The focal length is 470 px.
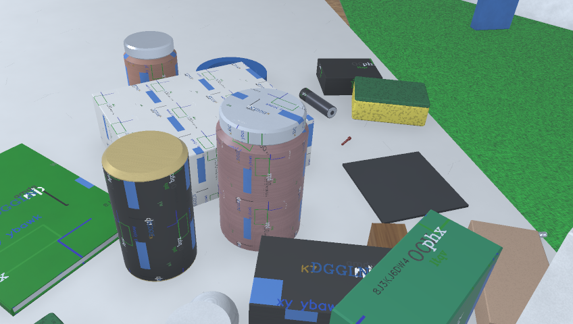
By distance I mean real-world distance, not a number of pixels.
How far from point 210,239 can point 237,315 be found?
11.5 centimetres

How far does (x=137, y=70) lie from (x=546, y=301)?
0.513 metres

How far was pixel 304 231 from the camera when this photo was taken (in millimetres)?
476

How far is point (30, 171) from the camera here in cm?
51.5

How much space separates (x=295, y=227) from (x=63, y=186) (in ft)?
0.832

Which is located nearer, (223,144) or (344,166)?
(223,144)

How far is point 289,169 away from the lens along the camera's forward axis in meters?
0.395

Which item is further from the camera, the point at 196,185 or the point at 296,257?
the point at 196,185

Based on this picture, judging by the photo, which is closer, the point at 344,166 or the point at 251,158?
the point at 251,158

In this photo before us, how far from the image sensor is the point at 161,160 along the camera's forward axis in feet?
1.173

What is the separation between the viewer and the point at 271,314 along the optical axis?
321mm

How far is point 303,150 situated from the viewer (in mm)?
400

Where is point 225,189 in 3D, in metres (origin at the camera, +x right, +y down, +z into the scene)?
(-0.054, 0.024, 0.416)

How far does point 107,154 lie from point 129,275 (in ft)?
0.404

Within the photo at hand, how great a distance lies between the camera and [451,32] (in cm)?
271.6

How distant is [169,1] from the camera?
102.3 cm

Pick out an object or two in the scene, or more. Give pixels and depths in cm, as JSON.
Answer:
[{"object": "jar", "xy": [261, 165], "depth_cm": 38.2}, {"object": "can", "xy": [152, 203], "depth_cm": 35.8}, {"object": "box", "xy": [306, 279], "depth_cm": 33.6}]

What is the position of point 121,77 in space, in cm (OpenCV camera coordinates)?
(-25.5, -13.0, 72.3)
